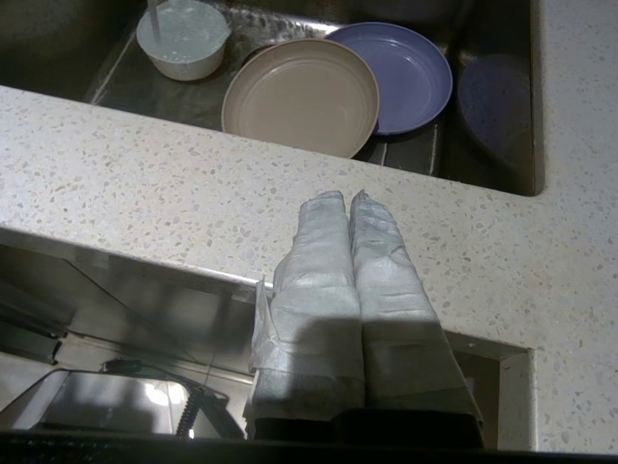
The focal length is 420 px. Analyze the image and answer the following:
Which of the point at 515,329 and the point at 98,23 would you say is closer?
the point at 515,329

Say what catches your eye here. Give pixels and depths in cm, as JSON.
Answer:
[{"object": "beige plate", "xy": [300, 97], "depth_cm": 51.4}, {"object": "small white bowl", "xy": [184, 37], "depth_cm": 54.5}, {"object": "lilac plate", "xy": [406, 73], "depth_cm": 55.7}]

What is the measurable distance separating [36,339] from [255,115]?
2.347 ft

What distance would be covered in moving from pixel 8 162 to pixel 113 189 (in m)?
0.07

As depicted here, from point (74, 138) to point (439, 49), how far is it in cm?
46.4

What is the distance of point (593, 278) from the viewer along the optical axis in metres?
0.24

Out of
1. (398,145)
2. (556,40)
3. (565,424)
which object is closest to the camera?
(565,424)

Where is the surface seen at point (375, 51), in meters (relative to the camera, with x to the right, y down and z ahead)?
(0.092, -0.249, 0.575)

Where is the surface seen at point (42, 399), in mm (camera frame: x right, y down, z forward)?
(-468, 294, 715)

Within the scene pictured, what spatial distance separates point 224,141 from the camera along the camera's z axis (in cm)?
26.8

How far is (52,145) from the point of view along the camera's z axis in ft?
0.86

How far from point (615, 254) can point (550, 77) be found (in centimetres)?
13.8

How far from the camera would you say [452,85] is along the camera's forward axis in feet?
1.69

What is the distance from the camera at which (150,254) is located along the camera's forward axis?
23.4cm

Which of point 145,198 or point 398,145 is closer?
point 145,198

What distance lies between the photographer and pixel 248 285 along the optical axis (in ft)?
0.76

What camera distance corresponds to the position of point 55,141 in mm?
263

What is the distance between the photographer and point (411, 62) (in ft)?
1.85
